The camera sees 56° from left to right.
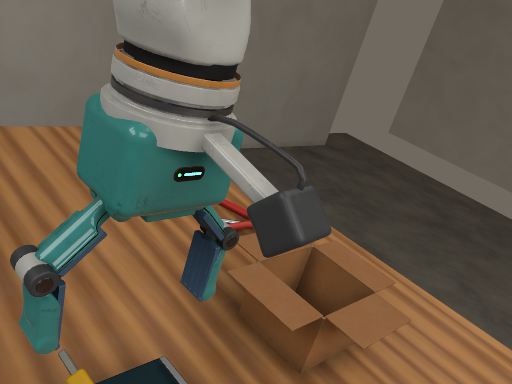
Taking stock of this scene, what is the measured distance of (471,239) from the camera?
379.4 centimetres

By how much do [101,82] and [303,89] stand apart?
1.96 metres

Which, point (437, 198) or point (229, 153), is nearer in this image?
point (229, 153)

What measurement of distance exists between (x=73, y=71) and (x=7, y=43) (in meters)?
0.39

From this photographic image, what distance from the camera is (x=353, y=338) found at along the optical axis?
610 millimetres

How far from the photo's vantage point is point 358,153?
5105 millimetres

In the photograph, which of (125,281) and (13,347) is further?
(125,281)

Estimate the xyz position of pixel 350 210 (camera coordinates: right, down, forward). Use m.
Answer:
(0.708, 0.139, 3.613)

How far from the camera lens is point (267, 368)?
0.66 metres

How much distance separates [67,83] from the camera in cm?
284.4

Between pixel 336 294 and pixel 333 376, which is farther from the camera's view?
pixel 336 294

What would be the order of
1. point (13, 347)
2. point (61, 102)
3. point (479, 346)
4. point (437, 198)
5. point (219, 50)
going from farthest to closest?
point (437, 198)
point (61, 102)
point (479, 346)
point (13, 347)
point (219, 50)

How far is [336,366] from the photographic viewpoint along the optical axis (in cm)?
70.7

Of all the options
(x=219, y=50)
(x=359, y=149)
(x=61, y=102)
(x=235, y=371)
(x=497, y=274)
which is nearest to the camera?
(x=219, y=50)

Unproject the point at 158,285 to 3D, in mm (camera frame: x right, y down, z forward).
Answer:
(-153, 147, 757)

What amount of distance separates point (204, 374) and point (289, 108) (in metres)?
3.87

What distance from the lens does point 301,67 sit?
4.18 meters

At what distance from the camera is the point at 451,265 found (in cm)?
325.1

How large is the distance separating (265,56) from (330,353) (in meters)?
3.38

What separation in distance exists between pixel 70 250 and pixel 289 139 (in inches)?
172.46

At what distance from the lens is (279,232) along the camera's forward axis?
19.3cm

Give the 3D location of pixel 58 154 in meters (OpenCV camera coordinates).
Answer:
(-0.438, -0.083, 1.068)

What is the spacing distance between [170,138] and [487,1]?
625.7cm
